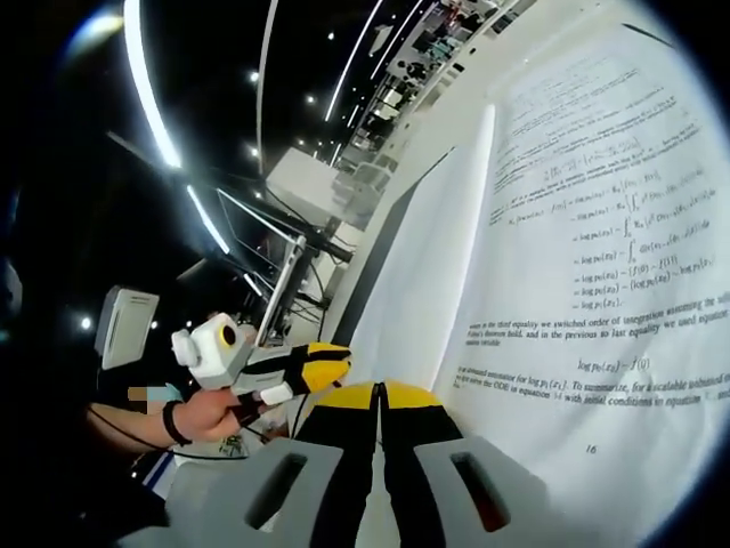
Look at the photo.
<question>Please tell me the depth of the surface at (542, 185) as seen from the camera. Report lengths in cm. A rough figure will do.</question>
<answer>It's roughly 10 cm from the lens.</answer>
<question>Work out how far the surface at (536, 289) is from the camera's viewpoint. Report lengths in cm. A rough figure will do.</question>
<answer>The camera is 8 cm from the surface at (536, 289).</answer>
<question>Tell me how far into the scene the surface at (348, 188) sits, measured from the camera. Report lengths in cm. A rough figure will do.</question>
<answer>Maybe 370 cm.</answer>
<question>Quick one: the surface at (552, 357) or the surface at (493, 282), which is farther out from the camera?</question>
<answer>The more distant is the surface at (493, 282).</answer>
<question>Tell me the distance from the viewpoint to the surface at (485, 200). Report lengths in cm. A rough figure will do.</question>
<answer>The depth is 15 cm.</answer>
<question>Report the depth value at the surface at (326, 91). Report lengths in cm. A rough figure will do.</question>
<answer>Looks like 374 cm.</answer>
